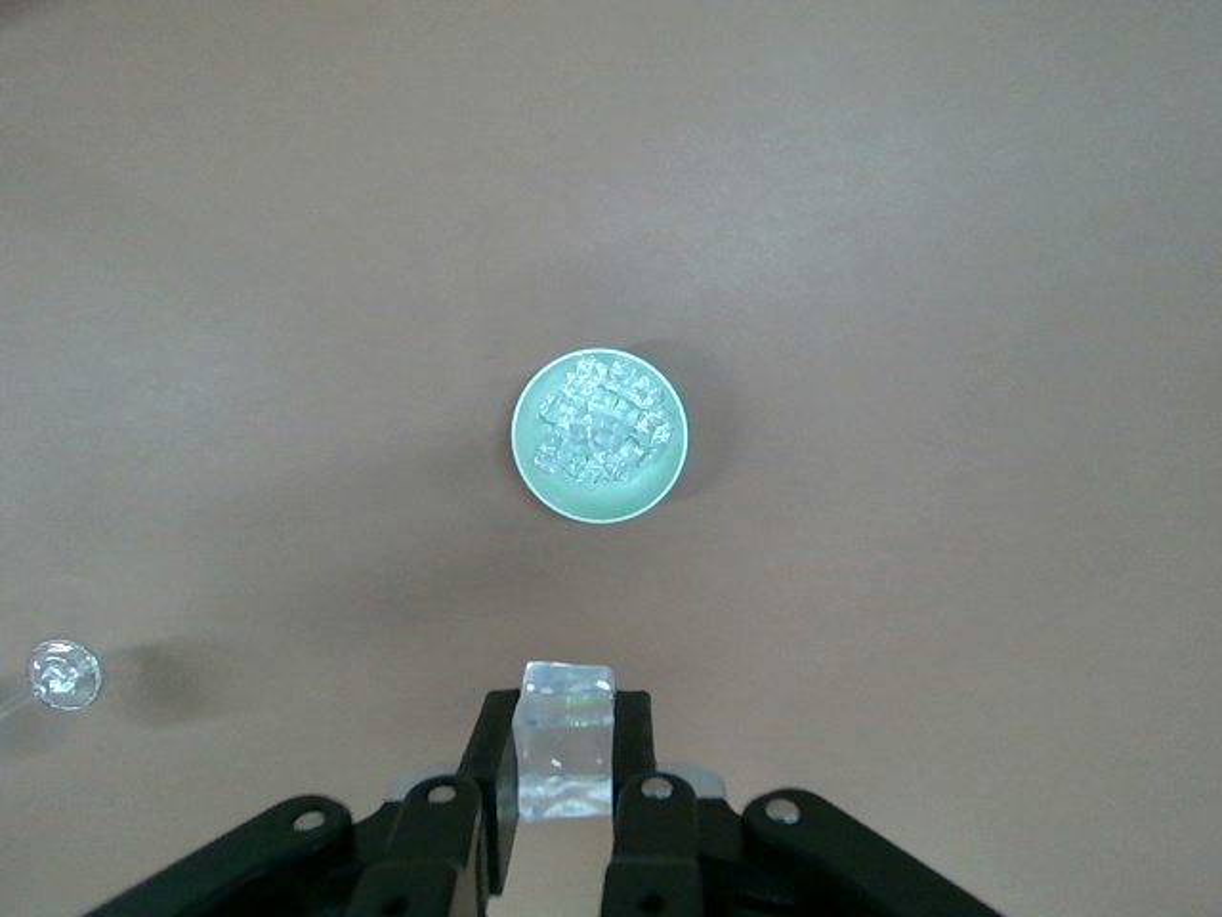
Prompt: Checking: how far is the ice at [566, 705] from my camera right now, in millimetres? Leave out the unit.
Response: 147

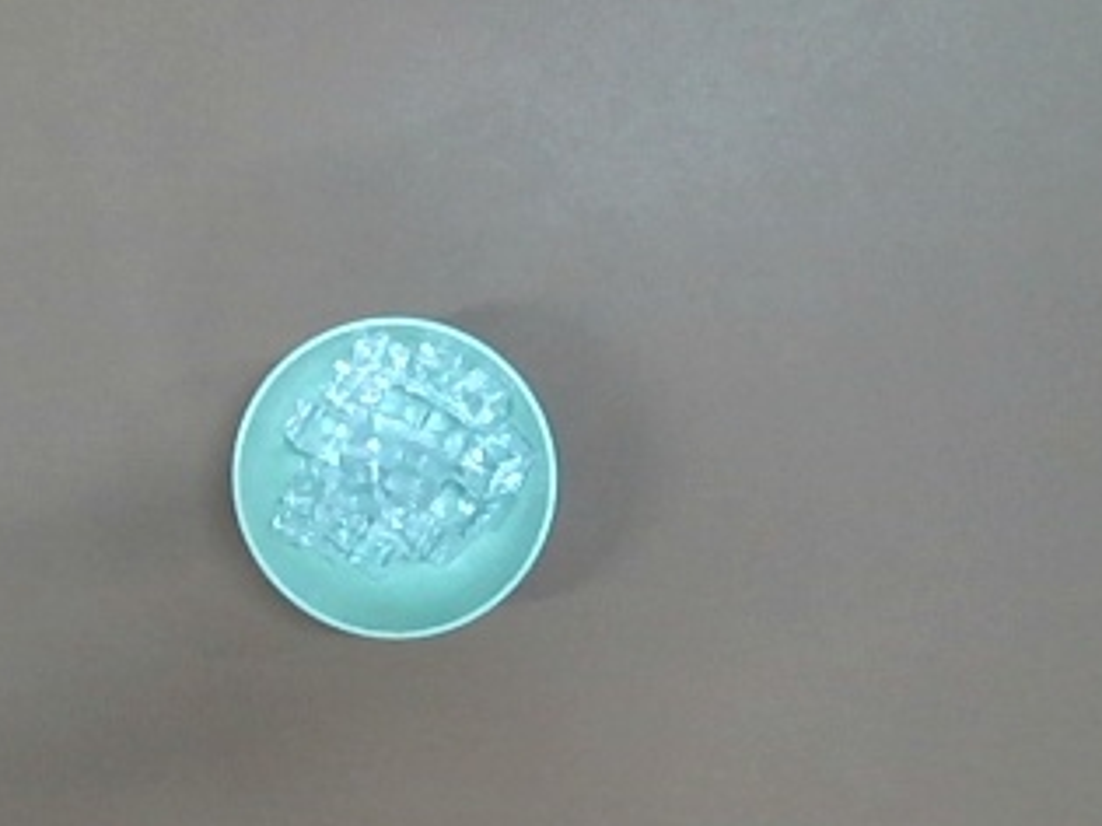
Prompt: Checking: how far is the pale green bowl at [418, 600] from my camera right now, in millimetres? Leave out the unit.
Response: 596

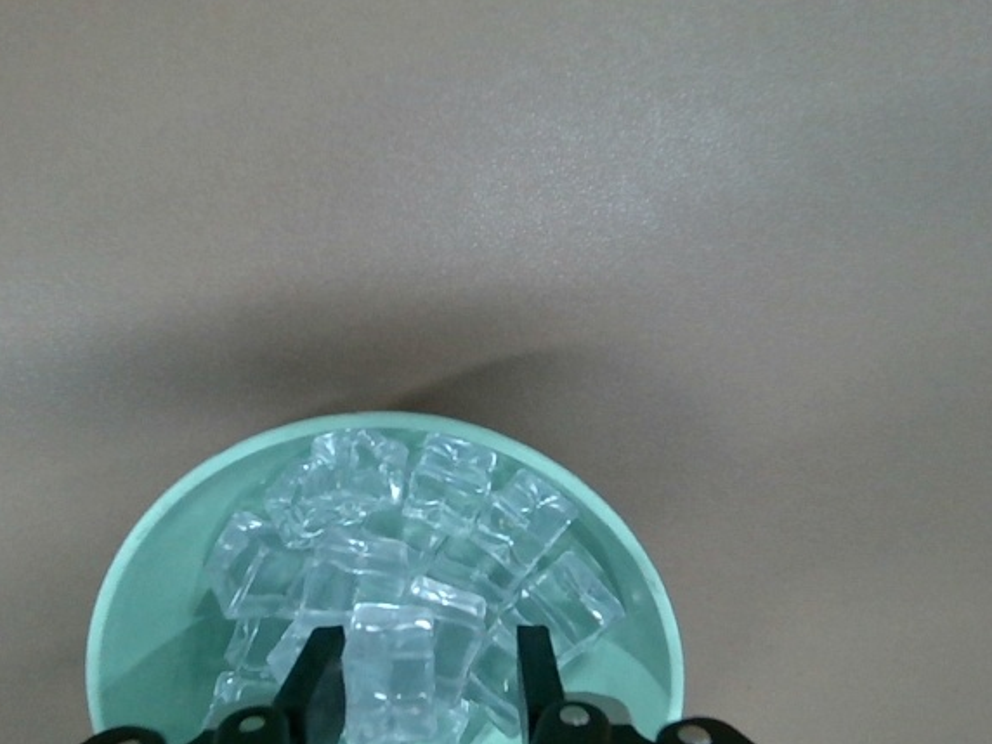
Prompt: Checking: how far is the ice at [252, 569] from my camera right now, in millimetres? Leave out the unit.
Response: 181

